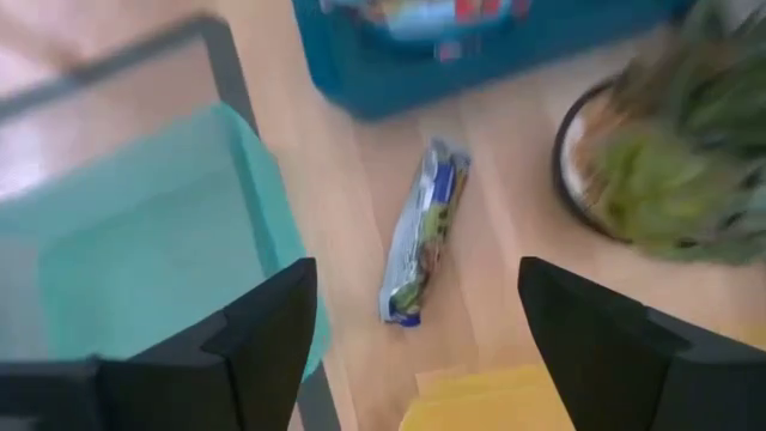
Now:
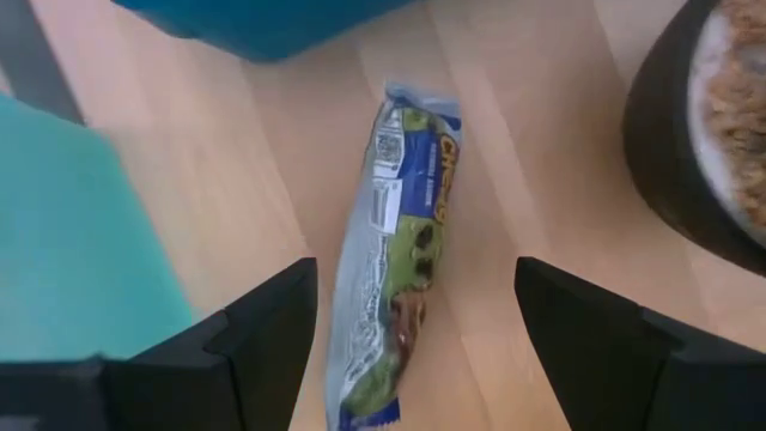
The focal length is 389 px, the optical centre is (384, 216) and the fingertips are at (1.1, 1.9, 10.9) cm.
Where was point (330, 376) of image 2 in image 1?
[385, 288]
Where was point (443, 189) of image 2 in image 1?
[456, 193]
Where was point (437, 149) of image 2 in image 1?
[454, 171]
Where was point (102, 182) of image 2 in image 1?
[265, 172]
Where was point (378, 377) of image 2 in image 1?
[412, 287]
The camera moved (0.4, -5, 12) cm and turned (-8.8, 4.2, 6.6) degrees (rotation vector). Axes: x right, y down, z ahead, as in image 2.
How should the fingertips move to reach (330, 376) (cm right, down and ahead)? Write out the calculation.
In image 1: (385, 288)
Lens distortion: small
Corrected for the turn = (385, 288) rotated by (8.8, -4.2, -6.6) degrees = (361, 229)
Disparity in y = 229 - 376 = -147 px
Pixels from centre = 229 - 216 = 13 px
Depth = (focal length × move down - pixels from centre × move ahead) / disparity = (389 × (-5) - 13 × 12) / (-147) = (-1945 - 156) / (-147) = -2101 / (-147) = 14.3 cm
Right of the camera = (x - centre x) × depth / focal length = (330 - 384) × 14.3 / 389 = -2.0 cm
Down from the camera = (y - centre y) × depth / focal length = (376 - 216) × 14.3 / 389 = 5.9 cm
Offset = (right, down, depth) - fingertips = (-2.0, 5.9, 14.3) - (1.1, 1.9, 10.9) = (-3.1, 4.0, 3.4) cm
Between the fingers? no
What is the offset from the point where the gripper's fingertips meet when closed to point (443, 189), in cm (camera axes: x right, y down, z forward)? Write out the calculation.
In image 1: (456, 193)
Lens distortion: small
Corrected for the turn = (456, 193) rotated by (8.8, -4.2, -6.6) degrees = (422, 126)
Disparity in y = 126 - 189 = -63 px
Pixels from centre = 126 - 216 = -90 px
Depth = (focal length × move down - pixels from centre × move ahead) / disparity = (389 × (-5) - (-90) × 12) / (-63) = (-1945 - (-1080)) / (-63) = -865 / (-63) = 13.7 cm
Right of the camera = (x - centre x) × depth / focal length = (443 - 384) × 13.7 / 389 = 2.1 cm
Down from the camera = (y - centre y) × depth / focal length = (189 - 216) × 13.7 / 389 = -1.0 cm
Offset = (right, down, depth) - fingertips = (2.1, -1.0, 13.7) - (1.1, 1.9, 10.9) = (1.0, -2.9, 2.8) cm
Between the fingers? no
